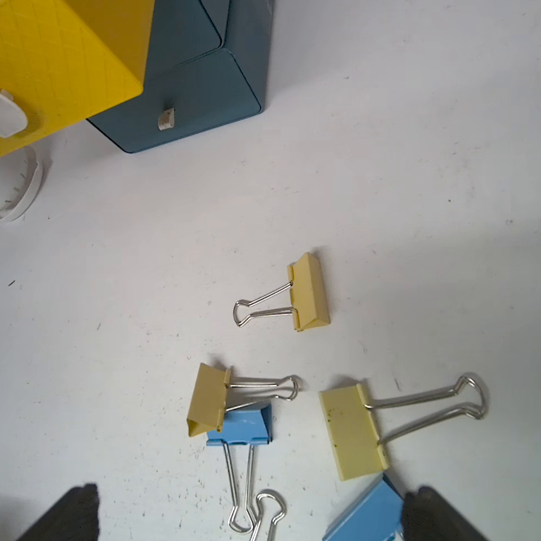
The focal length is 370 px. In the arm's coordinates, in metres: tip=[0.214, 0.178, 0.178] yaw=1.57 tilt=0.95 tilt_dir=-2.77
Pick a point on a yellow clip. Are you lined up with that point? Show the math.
Yellow clip: pixel (310, 311)
Spot straight below the gripper: (367, 479)
Offset right in the image ≈ -0.029 m
Offset up in the image ≈ 0.105 m
Image right, in the arm's axes = (cos(yaw), sin(yaw)) = (cos(1.57), sin(1.57)) = (0.001, 1.000)
Image up, in the arm's axes = (-sin(yaw), cos(yaw)) = (-1.000, 0.001)
Move = offset right * image right + offset up * image up = -0.029 * (0.001, 1.000) + 0.105 * (-1.000, 0.001) = (-0.105, -0.029) m
New position = tip + move = (0.214, 0.178) + (-0.105, -0.029) = (0.109, 0.149) m
Length of the move = sqrt((-0.105)^2 + (-0.029)^2) = 0.109 m
Lined up (within 0.02 m)? 0.109 >= 0.02, so no
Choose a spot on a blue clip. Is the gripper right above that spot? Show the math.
Blue clip: pixel (365, 529)
Spot straight below the gripper: (367, 479)
Offset right in the image ≈ -0.003 m
Offset up in the image ≈ -0.025 m
Image right, in the arm's axes = (cos(yaw), sin(yaw)) = (cos(1.57), sin(1.57)) = (0.001, 1.000)
Image up, in the arm's axes = (-sin(yaw), cos(yaw)) = (-1.000, 0.001)
Move = offset right * image right + offset up * image up = -0.003 * (0.001, 1.000) + (-0.025) * (-1.000, 0.001) = (0.025, -0.003) m
New position = tip + move = (0.214, 0.178) + (0.025, -0.003) = (0.239, 0.175) m
Length of the move = sqrt(0.025^2 + (-0.003)^2) = 0.025 m
Lined up (within 0.02 m)? 0.025 >= 0.02, so no
